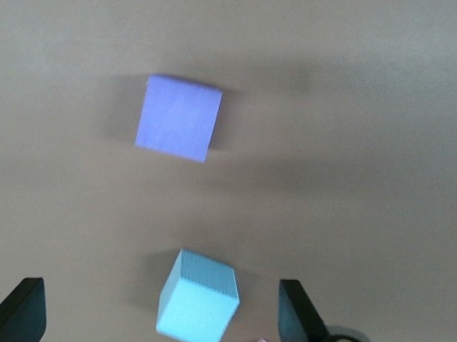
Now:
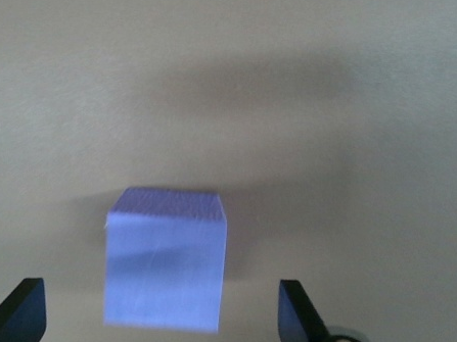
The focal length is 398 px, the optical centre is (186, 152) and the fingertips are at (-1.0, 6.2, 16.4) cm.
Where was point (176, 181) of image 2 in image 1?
[191, 73]
